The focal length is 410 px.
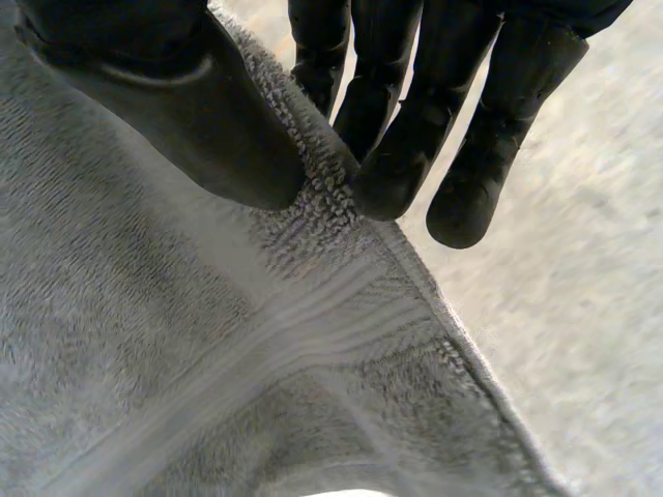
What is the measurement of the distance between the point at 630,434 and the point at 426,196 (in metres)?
0.445

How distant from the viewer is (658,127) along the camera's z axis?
559 mm

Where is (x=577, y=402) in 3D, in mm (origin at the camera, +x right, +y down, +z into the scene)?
(362, 228, 586)

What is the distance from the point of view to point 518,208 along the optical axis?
2.066 feet

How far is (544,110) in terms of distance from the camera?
2.035ft

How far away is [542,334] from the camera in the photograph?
0.608 m

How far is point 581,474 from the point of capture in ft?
1.899

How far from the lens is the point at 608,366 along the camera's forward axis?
1.878 ft

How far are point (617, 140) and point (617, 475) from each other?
0.471m

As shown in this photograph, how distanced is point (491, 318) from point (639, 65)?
1.367 ft

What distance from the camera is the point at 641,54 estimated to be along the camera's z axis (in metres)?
0.570

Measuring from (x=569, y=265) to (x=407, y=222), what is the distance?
251mm

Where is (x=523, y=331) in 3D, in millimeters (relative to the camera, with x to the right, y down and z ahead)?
(298, 132, 618)

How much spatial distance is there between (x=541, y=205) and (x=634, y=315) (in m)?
0.196

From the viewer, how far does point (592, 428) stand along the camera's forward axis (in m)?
0.576

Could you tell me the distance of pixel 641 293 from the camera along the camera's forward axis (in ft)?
1.837

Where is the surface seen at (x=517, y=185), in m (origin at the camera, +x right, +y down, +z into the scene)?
(0.295, -0.092, 0.632)

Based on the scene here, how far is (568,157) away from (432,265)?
0.846 ft
